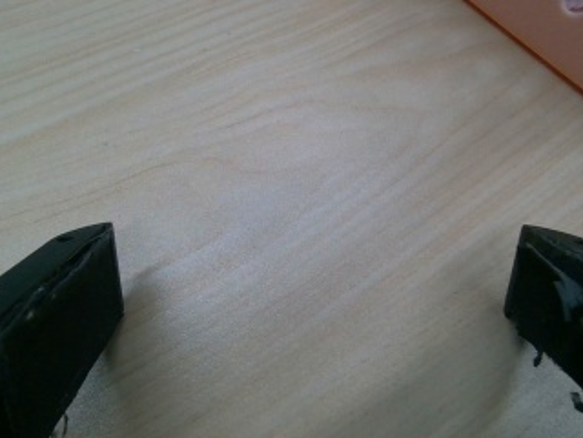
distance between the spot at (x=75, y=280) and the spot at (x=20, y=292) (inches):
0.5
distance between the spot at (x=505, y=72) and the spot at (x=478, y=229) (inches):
3.2
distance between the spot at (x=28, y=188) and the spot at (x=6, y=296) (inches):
3.8
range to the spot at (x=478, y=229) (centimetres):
14.6
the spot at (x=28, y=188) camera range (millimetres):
140
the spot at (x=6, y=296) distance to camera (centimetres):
6.2
